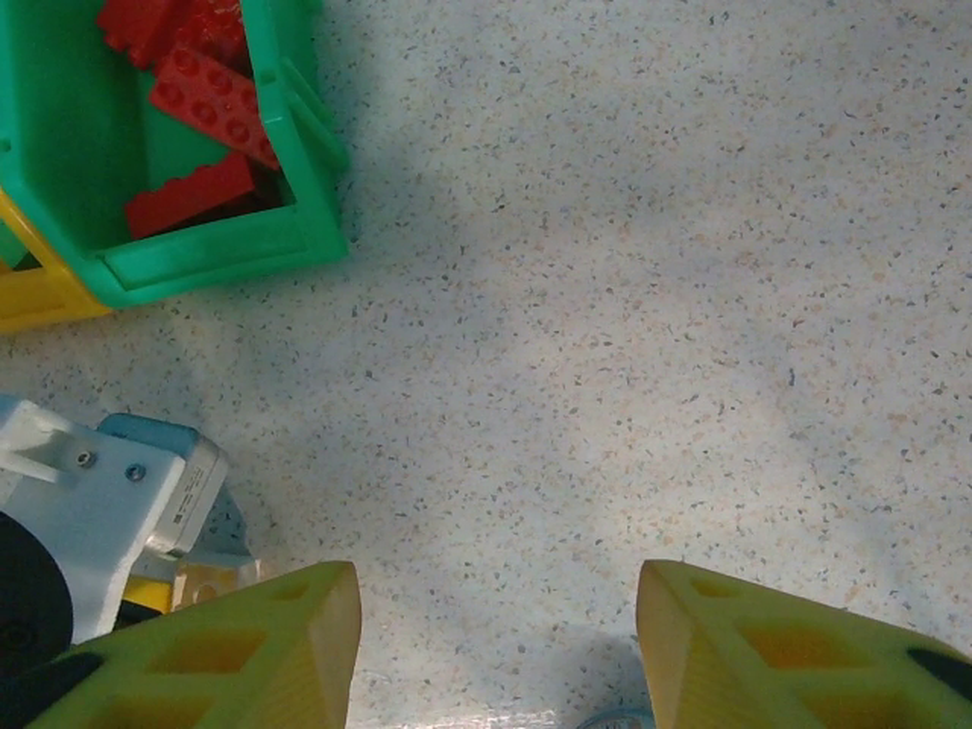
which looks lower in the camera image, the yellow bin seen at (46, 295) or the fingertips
The fingertips.
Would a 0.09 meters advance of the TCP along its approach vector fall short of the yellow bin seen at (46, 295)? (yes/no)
Yes.
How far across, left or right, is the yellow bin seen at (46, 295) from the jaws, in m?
Left: 0.20 meters.
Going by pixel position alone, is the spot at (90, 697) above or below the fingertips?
Below.
